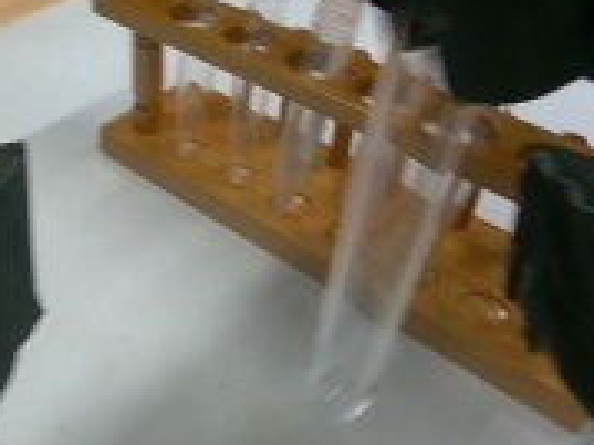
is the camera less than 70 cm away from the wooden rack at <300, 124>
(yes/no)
Yes
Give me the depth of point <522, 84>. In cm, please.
~9.5 cm
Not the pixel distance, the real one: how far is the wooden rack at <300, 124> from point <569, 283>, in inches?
~7.9 in
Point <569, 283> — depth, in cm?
~9.3 cm
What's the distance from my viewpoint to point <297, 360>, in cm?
~27.4 cm
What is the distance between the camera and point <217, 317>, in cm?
~28.5 cm
